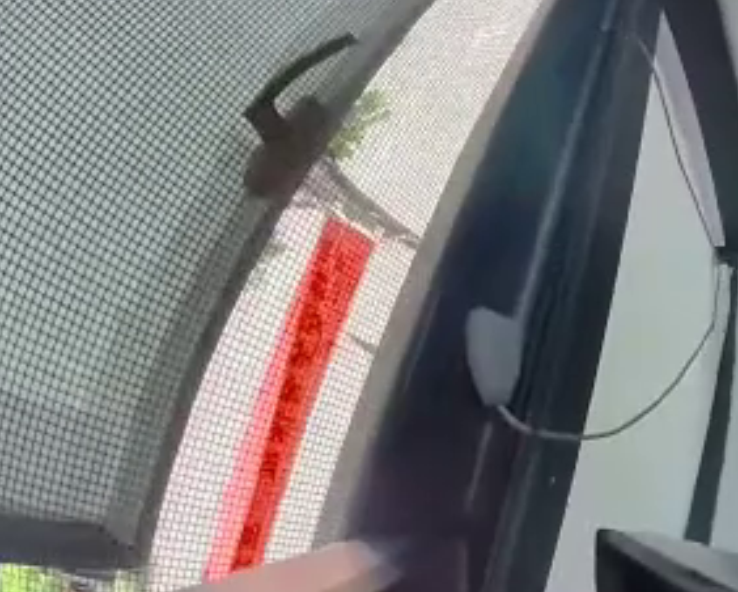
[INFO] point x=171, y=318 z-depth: 0.37 m
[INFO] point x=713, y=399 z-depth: 0.62 m
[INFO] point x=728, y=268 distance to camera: 0.70 m
